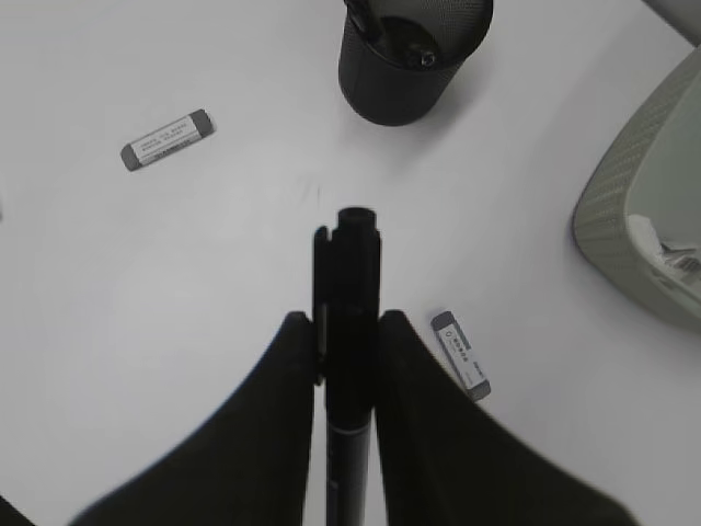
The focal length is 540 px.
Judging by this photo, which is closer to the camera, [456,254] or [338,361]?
[338,361]

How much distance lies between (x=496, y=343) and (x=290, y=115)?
21.9 cm

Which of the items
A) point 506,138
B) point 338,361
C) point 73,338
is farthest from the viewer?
point 506,138

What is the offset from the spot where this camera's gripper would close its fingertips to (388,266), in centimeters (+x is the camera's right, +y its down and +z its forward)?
(2.7, -0.8, 26.0)

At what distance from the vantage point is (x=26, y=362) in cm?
35.5

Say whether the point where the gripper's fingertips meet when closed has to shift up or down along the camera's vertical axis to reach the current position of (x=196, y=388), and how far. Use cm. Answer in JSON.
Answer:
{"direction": "down", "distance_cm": 7.2}

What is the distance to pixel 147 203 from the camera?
37.1cm

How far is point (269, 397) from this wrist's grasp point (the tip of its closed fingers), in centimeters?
3.9

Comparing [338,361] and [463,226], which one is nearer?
[338,361]

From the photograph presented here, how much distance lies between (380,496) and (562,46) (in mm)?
349

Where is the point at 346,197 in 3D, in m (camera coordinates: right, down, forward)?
(-0.004, -0.032, 0.383)

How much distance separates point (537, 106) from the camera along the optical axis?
0.400 m

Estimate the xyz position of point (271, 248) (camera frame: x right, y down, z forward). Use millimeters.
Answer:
(-57, 4, 375)

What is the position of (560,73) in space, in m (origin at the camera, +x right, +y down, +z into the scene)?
(0.155, -0.126, 0.404)

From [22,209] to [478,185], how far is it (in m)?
0.315

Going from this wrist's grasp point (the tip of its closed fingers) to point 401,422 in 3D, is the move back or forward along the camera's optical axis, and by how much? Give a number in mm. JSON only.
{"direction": "back", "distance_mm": 37}

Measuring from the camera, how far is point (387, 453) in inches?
4.04

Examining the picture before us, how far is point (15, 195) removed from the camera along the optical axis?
1.197 feet

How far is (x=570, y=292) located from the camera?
1.280 ft

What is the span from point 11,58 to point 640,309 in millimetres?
477

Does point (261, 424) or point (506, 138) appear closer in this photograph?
point (261, 424)

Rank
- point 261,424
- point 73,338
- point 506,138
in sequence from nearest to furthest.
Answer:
point 261,424 → point 73,338 → point 506,138

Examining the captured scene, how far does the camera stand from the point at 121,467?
0.353 m

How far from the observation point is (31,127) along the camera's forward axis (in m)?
0.369

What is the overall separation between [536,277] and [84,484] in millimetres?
334

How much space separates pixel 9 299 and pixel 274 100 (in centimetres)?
22.2

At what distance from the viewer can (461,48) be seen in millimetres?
340
